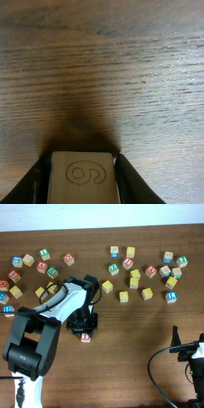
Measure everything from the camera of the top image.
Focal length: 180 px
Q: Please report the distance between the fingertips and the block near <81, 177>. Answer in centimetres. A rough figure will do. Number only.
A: 2
